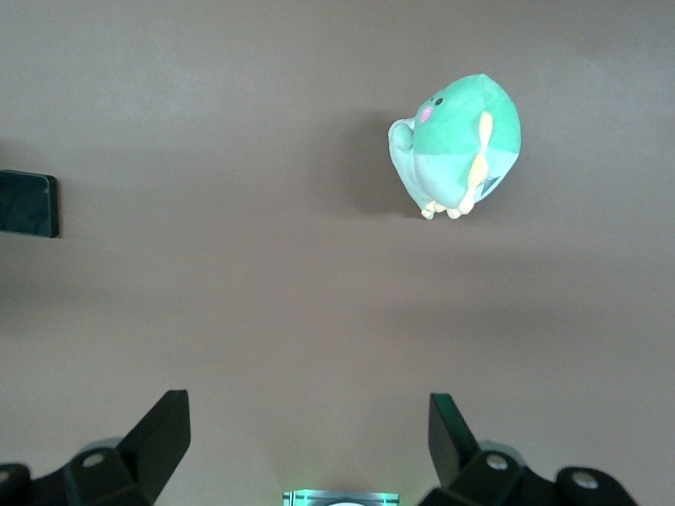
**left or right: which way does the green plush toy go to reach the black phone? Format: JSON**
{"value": "left"}

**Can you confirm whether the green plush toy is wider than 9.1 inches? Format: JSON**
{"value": false}

